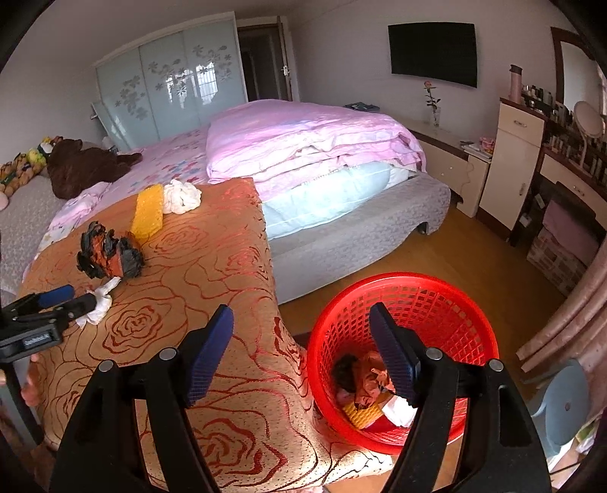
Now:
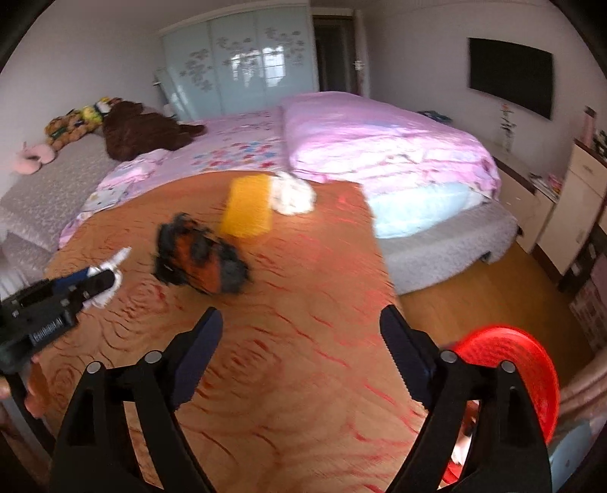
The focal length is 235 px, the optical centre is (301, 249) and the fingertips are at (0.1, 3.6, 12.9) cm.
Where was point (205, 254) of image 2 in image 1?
[111, 249]
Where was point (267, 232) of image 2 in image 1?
[162, 228]
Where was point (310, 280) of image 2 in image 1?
[189, 257]
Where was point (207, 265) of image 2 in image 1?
[113, 256]
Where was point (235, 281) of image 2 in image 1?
[133, 266]
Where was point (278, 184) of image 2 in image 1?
[170, 190]
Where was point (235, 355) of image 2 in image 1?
[133, 319]
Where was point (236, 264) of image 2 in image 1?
[131, 251]
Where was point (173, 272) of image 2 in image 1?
[95, 268]
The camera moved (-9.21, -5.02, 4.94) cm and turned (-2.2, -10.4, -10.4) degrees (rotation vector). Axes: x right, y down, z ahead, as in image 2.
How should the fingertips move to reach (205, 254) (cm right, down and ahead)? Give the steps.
Match in image 1: (111, 249)
Lens distortion: too large to triangulate
Depth: about 19.5 cm
Right of the camera: about -8.5 cm
Down from the camera: about 0.5 cm
From the fingertips = (right, down, depth) - fingertips = (-8.5, 0.5, 19.5) - (0.1, 3.6, 12.9) = (-8.6, -3.1, 6.6) cm
Between the fingers? no
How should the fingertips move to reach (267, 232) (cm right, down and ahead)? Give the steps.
Match in image 1: (162, 228)
Lens distortion: too large to triangulate
Depth: about 28.4 cm
Right of the camera = (x - centre x) * depth / focal length = (267 - 301) * 28.4 / 235 = -4.1 cm
Down from the camera = (y - centre y) * depth / focal length = (232 - 249) * 28.4 / 235 = -2.1 cm
From the fingertips = (right, down, depth) - fingertips = (-4.1, -2.1, 28.4) - (0.1, 3.6, 12.9) = (-4.2, -5.7, 15.5) cm
Between the fingers? no
